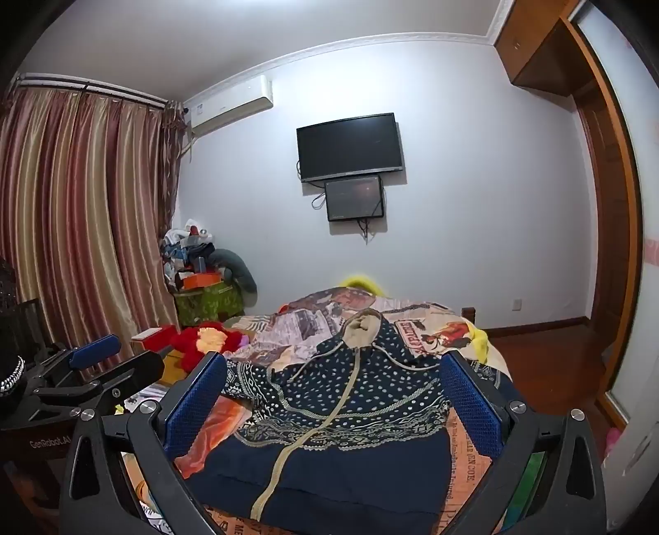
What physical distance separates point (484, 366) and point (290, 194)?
5.656 feet

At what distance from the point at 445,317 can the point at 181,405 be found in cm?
87.7

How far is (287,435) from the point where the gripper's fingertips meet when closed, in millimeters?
330

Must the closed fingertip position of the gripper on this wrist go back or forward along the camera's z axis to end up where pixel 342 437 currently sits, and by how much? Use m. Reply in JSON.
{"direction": "forward", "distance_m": 0.212}

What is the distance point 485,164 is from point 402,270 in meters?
1.01

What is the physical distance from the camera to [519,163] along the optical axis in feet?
4.44

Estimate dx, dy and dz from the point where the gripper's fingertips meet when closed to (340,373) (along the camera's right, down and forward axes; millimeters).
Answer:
(21, 212, 490)

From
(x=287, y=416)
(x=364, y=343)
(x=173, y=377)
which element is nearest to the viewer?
(x=287, y=416)

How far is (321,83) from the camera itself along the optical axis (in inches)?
62.10

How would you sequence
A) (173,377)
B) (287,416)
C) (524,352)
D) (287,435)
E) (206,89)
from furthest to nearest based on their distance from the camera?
(206,89), (524,352), (173,377), (287,416), (287,435)

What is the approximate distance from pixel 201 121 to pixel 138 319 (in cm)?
178.3

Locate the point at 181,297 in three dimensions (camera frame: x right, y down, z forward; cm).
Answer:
(-117.6, 15.7, 173.0)

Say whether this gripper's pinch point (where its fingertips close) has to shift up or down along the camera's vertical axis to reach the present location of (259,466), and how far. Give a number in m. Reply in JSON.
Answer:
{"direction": "down", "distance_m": 0.227}

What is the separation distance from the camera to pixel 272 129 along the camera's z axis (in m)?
1.75

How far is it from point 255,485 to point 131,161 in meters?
2.34

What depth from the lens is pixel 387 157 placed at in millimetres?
1545

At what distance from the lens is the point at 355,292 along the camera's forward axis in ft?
3.69

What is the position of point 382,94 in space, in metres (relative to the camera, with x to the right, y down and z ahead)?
(0.373, -1.364, 1.499)

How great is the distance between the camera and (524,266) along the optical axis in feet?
4.93

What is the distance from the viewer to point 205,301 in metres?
1.68

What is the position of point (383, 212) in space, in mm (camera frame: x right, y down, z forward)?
(343, -432, 1645)

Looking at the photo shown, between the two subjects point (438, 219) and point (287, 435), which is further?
point (438, 219)

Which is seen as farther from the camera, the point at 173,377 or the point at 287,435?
the point at 173,377

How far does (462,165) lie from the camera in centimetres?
148.6

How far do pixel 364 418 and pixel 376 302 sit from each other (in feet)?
2.18

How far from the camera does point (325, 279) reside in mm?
1908

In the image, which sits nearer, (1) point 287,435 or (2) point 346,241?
(1) point 287,435
